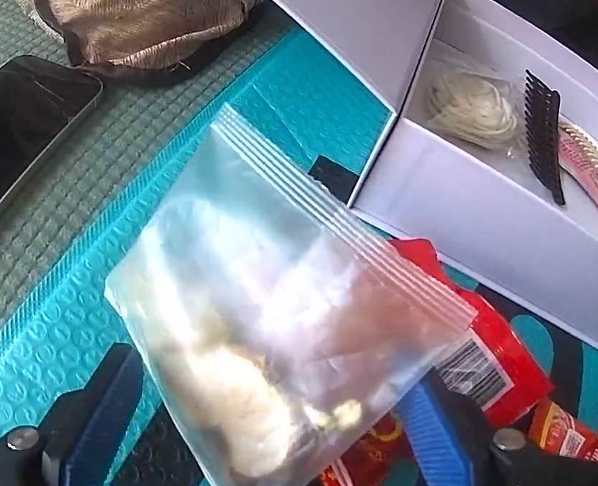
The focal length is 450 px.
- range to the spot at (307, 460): 11 centimetres
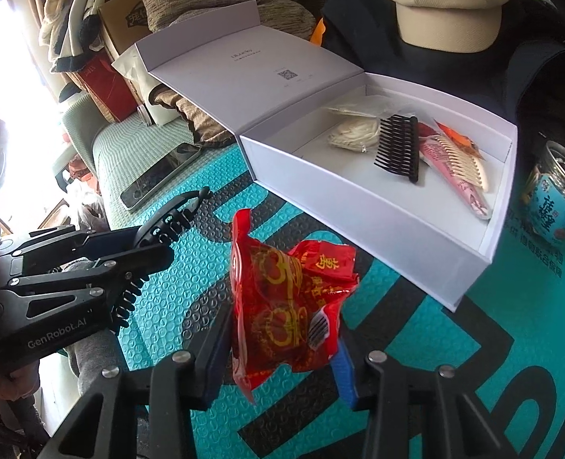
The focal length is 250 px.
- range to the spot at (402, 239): 14 centimetres
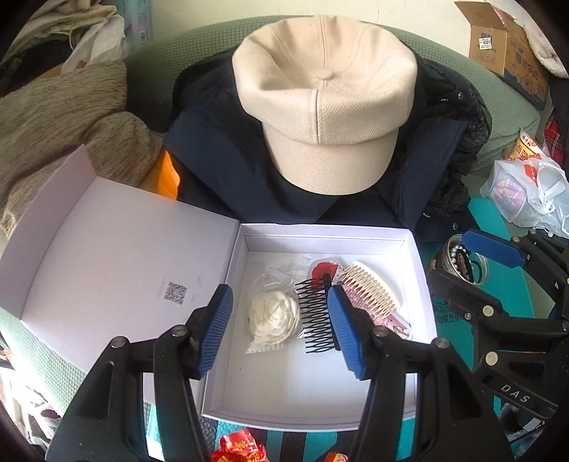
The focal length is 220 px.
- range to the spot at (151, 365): 6 centimetres
